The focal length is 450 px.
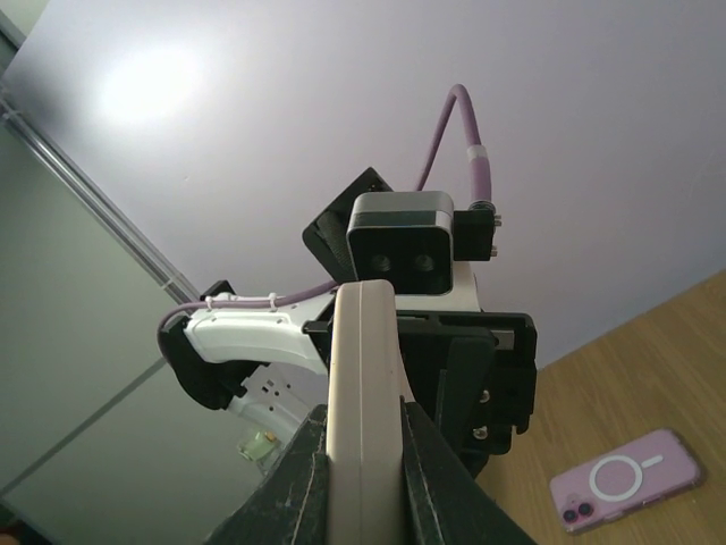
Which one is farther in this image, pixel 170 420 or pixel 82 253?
pixel 170 420

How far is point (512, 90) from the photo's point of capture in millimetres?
623

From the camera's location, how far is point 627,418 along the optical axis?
536mm

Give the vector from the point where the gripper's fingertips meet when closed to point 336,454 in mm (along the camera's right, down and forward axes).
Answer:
(-5, -5, -27)

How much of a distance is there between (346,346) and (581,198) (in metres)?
0.68

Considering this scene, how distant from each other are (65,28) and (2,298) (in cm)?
56.4

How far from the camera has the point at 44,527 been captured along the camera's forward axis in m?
1.20

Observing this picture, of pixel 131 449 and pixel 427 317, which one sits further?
pixel 131 449

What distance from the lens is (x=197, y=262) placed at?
803mm

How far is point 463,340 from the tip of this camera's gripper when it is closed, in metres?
0.11

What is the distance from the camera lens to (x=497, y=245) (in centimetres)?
71.0

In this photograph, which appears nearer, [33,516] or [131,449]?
[131,449]

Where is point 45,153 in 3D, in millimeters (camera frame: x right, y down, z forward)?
(-544, -205, 749)

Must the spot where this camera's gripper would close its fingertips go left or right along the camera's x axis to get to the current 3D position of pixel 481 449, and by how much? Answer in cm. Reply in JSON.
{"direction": "right", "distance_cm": 5.6}

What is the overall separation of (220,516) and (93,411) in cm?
39.6

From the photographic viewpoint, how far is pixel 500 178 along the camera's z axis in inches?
26.41

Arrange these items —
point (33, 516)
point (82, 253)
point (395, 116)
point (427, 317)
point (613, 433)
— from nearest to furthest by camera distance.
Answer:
point (427, 317)
point (613, 433)
point (395, 116)
point (82, 253)
point (33, 516)

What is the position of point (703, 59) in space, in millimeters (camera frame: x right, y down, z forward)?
(444, -281, 576)

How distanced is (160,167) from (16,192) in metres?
0.31

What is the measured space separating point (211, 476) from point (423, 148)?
0.89 meters

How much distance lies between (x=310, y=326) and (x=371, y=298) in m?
0.27

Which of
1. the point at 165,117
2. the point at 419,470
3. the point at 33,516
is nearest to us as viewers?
the point at 419,470

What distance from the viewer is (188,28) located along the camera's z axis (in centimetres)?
65.2

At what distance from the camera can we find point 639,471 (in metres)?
0.46

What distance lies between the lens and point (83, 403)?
3.296 ft

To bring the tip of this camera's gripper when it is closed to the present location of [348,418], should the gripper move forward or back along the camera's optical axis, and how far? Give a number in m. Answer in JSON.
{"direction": "back", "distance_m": 0.020}

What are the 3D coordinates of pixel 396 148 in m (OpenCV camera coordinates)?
(0.048, -0.192, 0.676)
